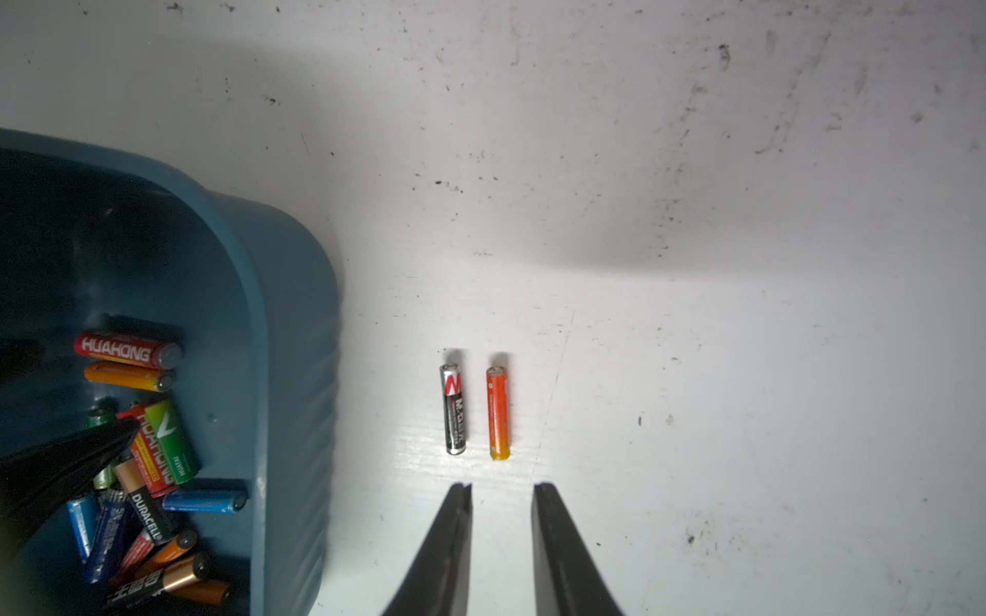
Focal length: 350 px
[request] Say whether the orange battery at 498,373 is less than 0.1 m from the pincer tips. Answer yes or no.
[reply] yes
